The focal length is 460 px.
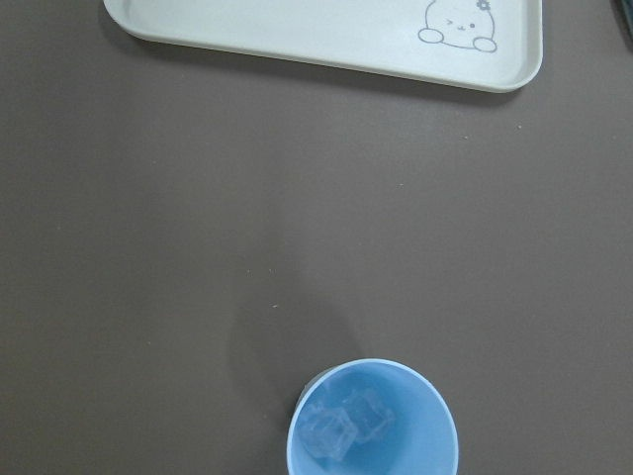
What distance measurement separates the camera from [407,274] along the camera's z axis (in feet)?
0.986

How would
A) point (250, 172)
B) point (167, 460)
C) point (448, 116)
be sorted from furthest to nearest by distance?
1. point (448, 116)
2. point (250, 172)
3. point (167, 460)

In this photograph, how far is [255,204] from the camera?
298mm

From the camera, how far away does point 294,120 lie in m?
0.311

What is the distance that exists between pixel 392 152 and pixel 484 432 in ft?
0.623

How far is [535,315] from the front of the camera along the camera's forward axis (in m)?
0.305

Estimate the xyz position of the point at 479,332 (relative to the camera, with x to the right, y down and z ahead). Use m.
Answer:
(0.105, 0.060, 0.299)

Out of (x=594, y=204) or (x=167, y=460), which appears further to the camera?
(x=594, y=204)

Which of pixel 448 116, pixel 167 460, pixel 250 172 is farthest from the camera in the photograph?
pixel 448 116

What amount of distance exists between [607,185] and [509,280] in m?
0.106

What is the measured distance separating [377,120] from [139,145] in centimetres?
15.9

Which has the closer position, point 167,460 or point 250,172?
point 167,460

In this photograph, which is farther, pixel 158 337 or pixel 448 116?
pixel 448 116

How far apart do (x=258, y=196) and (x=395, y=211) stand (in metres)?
0.091

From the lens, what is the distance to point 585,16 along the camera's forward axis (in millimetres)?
355

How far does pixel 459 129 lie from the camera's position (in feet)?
1.063

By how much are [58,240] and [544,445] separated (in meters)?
0.327

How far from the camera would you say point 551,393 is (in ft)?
0.972

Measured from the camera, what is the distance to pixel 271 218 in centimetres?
29.7

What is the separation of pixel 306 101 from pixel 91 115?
140mm

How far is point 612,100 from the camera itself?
13.52 inches

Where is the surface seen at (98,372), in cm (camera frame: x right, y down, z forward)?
(-12.8, 7.7, 26.8)

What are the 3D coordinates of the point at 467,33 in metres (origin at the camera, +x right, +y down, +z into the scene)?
(0.110, -0.152, 0.338)
